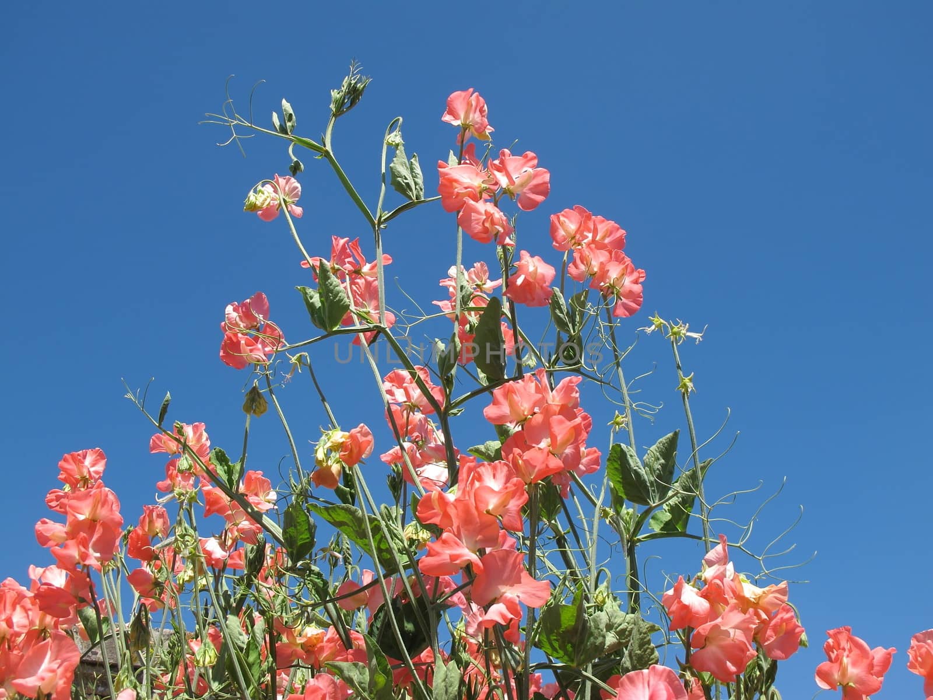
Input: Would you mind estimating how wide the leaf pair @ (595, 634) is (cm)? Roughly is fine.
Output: 4
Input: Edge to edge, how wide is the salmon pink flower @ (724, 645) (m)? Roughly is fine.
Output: 0.04
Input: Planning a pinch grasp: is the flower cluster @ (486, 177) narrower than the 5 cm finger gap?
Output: no
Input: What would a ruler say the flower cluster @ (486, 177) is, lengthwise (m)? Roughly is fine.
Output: 0.12
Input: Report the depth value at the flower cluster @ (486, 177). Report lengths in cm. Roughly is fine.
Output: 90
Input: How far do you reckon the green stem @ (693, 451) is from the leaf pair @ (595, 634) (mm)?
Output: 200
